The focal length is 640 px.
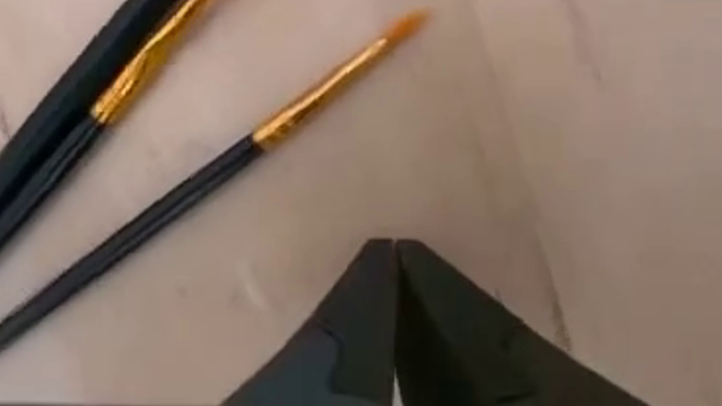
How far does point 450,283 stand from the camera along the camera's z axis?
91 millimetres

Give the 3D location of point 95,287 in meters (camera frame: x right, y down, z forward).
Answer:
(-0.050, 0.016, 0.118)

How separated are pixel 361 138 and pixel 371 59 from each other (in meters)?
0.013

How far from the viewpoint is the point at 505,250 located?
107 millimetres

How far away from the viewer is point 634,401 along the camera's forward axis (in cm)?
6.2

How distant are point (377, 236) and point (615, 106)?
1.70 inches

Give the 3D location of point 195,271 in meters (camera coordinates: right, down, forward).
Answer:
(-0.030, 0.012, 0.115)

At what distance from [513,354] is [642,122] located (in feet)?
0.164

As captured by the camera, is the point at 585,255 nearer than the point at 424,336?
No

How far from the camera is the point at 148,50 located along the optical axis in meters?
0.107

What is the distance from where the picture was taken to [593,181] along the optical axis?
0.338 feet

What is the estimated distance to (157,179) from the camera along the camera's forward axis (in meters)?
0.113

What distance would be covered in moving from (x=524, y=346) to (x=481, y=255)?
36 mm

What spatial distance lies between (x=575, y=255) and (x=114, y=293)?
82 mm

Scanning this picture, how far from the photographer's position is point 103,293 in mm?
118

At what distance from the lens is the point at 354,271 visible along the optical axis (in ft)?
0.310

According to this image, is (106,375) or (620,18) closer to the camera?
(620,18)

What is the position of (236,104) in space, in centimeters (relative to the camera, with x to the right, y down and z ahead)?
(-2.1, -1.7, 10.9)

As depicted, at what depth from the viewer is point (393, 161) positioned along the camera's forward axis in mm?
107

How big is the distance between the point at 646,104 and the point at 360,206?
0.048 metres
